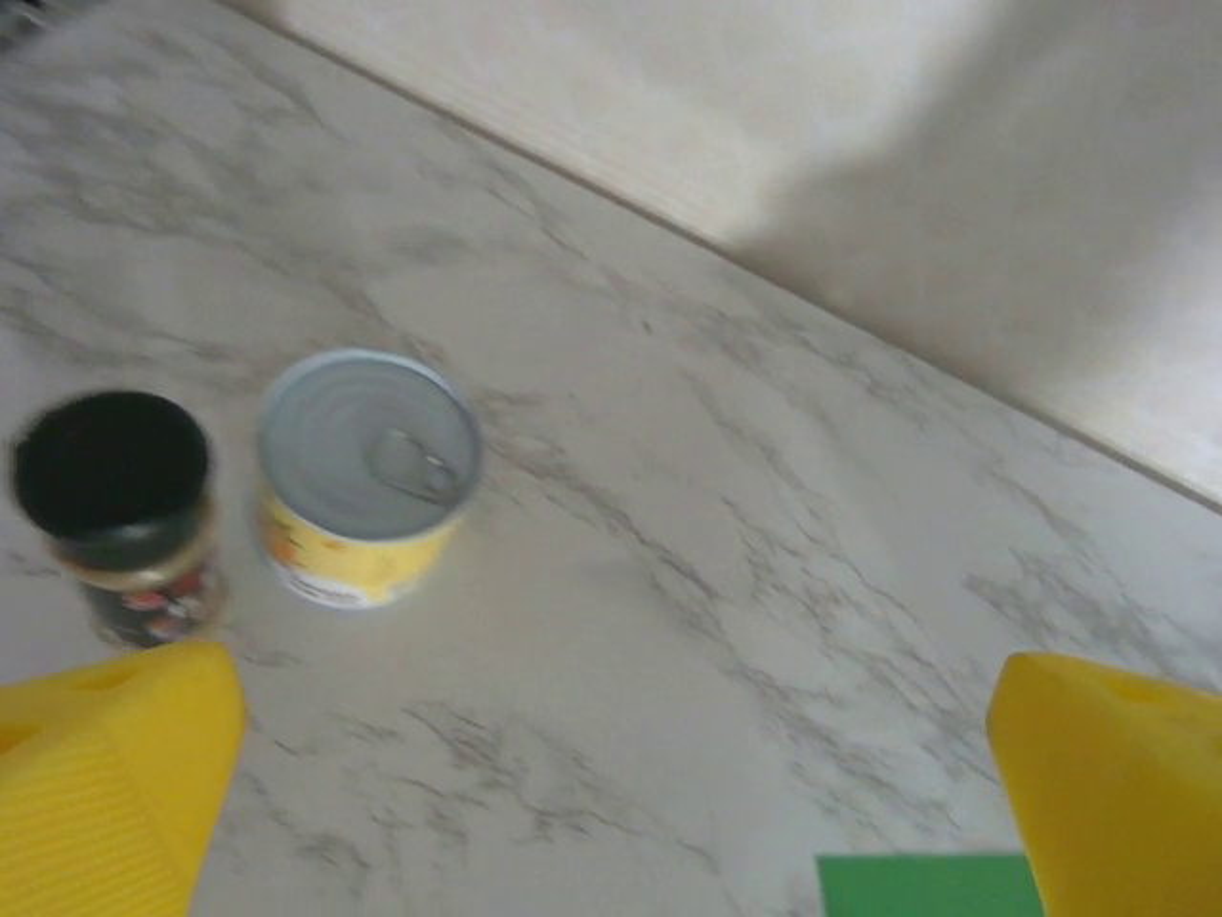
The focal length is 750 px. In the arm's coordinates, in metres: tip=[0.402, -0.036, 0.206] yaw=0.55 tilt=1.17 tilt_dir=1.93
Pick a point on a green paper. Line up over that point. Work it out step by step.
Green paper: at (986, 883)
Where the gripper would land: (376, 857)
Error right in the picture ≈ 0.262 m
Error up in the picture ≈ 0.005 m (measured in the arm's xy plane; from this camera angle, the point appears below the landing spot)
Picture right, in the arm's axes = (cos(yaw), sin(yaw)) = (cos(0.55), sin(0.55)) = (0.853, 0.523)
Picture up, in the arm's axes = (-sin(yaw), cos(yaw)) = (-0.523, 0.853)
Move = error right × picture right + error up × picture up = 0.262 × (0.853, 0.523) + 0.005 × (-0.523, 0.853) = (0.221, 0.141) m
New position = tip + move = (0.402, -0.036) + (0.221, 0.141) = (0.623, 0.105) m
Distance to move = √(0.221² + 0.141²) = 0.262 m
Already lined up (within 0.02 m)? 0.262 ≥ 0.02, so no
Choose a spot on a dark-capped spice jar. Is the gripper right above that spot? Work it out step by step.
Dark-capped spice jar: at (111, 467)
Where the gripper would land: (376, 857)
Error right in the picture ≈ -0.089 m
Error up in the picture ≈ 0.064 m
Picture right, in the arm's axes = (cos(yaw), sin(yaw)) = (cos(0.55), sin(0.55)) = (0.853, 0.523)
Picture up, in the arm's axes = (-sin(yaw), cos(yaw)) = (-0.523, 0.853)
Move = error right × picture right + error up × picture up = -0.089 × (0.853, 0.523) + 0.064 × (-0.523, 0.853) = (-0.109, 0.008) m
New position = tip + move = (0.402, -0.036) + (-0.109, 0.008) = (0.293, -0.028) m
Distance to move = √((-0.109)² + 0.008²) = 0.109 m
Lined up (within 0.02 m)? 0.109 ≥ 0.02, so no
